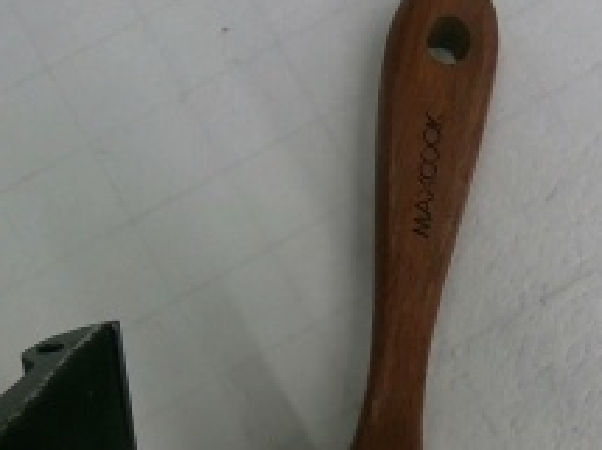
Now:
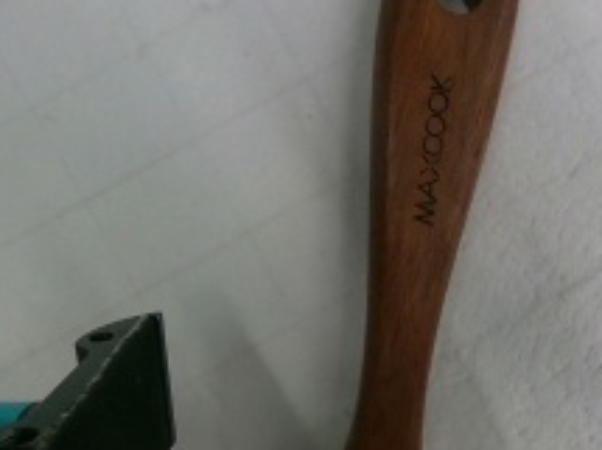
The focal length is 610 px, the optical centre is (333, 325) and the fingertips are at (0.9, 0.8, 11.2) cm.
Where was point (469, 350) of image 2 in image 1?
[463, 350]
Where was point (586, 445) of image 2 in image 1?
[570, 435]
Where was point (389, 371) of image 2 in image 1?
[393, 361]
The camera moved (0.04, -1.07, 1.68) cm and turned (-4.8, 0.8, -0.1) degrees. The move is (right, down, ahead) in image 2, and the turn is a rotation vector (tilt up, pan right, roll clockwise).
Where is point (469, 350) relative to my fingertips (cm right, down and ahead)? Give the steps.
Match in image 1: (463, 350)
Lens distortion: small
Without the rotation = (463, 350) rotated by (4.8, -0.8, 0.1) degrees = (454, 299)
Parallax in y = 299 - 350 = -51 px
Pixels from centre = 299 - 325 = -26 px
Depth = (focal length · move down - pixels from centre · move ahead) / parallax = (610 · (-1.07) - (-26) · 1.68) / (-51) = (-652.7 - (-43.68)) / (-51) = -609.02 / (-51) = 11.9 cm
Right of the camera = (x - centre x) · depth / focal length = (469 - 333) · 11.9 / 610 = 2.7 cm
Down from the camera = (y - centre y) · depth / focal length = (350 - 325) · 11.9 / 610 = 0.5 cm
Offset = (right, down, depth) - fingertips = (2.7, 0.5, 11.9) - (0.9, 0.8, 11.2) = (1.8, -0.3, 0.7) cm
If I closed now, would that point be between the fingertips? maybe
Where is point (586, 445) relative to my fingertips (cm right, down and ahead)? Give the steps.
Match in image 1: (570, 435)
Lens distortion: small
Without the rotation = (570, 435) rotated by (4.8, -0.8, 0.1) degrees = (557, 383)
Parallax in y = 383 - 445 = -62 px
Pixels from centre = 383 - 325 = 58 px
Depth = (focal length · move down - pixels from centre · move ahead) / parallax = (610 · (-1.07) - 58 · 1.68) / (-62) = (-652.7 - 97.44) / (-62) = -750.14 / (-62) = 12.1 cm
Right of the camera = (x - centre x) · depth / focal length = (586 - 333) · 12.1 / 610 = 5.0 cm
Down from the camera = (y - centre y) · depth / focal length = (445 - 325) · 12.1 / 610 = 2.4 cm
Offset = (right, down, depth) - fingertips = (5.0, 2.4, 12.1) - (0.9, 0.8, 11.2) = (4.1, 1.6, 0.9) cm
If I closed now, would that point be between the fingertips? maybe
